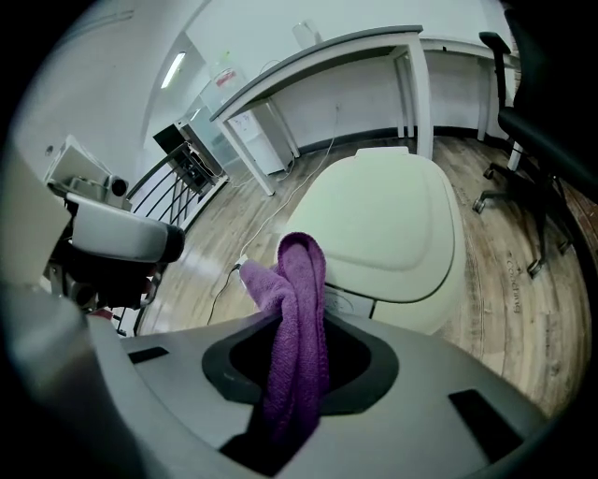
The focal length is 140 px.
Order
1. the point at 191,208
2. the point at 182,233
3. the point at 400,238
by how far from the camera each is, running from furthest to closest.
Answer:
the point at 191,208, the point at 400,238, the point at 182,233

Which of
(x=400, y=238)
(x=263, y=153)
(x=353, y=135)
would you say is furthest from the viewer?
(x=263, y=153)

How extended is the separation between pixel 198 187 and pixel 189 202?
0.464 meters

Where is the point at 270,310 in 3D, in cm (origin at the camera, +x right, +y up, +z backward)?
(-2.4, -5.2, -9.9)

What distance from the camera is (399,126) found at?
89.1 cm

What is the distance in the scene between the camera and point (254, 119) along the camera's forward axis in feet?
3.268

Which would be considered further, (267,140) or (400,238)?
(267,140)

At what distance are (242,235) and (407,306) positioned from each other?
1054 mm

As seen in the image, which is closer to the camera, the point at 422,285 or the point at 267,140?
the point at 422,285

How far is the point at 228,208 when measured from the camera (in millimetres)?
1461

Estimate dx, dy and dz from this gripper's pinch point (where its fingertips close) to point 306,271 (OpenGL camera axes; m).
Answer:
(0.011, 0.028, -0.007)

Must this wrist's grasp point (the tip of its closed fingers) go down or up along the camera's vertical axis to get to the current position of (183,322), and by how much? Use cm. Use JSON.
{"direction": "down", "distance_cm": 51.6}

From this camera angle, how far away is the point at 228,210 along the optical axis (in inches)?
56.38

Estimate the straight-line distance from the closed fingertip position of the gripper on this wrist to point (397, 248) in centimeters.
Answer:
10.3

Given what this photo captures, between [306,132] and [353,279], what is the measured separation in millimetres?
1645

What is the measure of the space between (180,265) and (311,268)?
5.686 ft

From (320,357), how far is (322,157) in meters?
1.468

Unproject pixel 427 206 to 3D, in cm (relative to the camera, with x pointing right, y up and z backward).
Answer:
(13.4, 3.7, -12.0)

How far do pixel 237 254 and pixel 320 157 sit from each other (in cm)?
114.4

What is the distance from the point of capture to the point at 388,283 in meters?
0.100

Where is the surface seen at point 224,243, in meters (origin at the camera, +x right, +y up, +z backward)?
(-0.617, -0.020, -1.045)

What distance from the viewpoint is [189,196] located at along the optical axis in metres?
2.888

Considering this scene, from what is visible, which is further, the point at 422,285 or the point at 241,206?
the point at 241,206

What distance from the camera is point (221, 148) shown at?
256.9cm

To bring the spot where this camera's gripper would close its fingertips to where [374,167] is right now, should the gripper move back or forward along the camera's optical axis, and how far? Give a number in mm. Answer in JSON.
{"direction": "forward", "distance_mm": 87}

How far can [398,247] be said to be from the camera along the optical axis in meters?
0.112

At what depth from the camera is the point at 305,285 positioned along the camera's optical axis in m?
0.107
